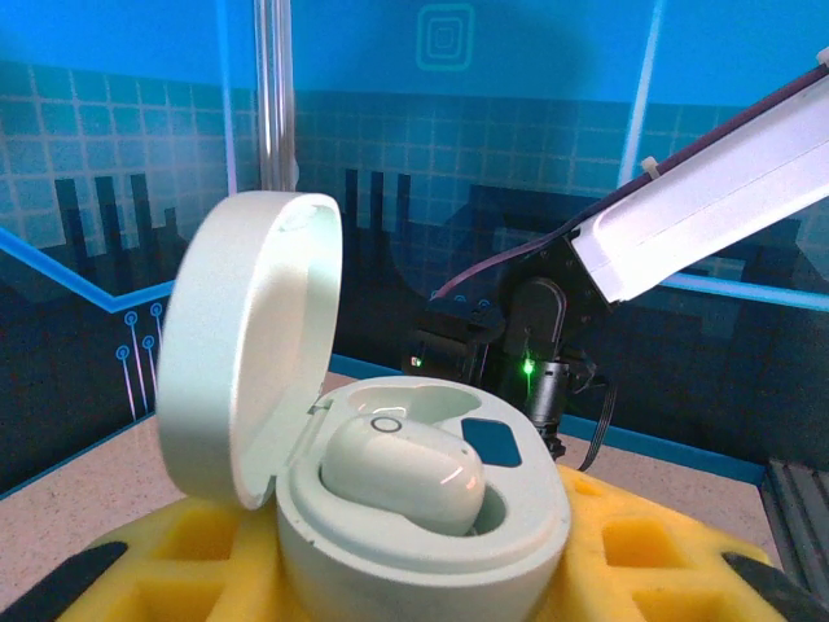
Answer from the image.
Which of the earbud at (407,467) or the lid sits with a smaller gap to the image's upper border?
The lid.
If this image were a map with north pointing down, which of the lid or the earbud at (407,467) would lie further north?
The earbud.
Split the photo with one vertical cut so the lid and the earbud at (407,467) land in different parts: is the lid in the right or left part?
Left.
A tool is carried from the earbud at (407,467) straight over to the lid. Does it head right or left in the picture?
Left.
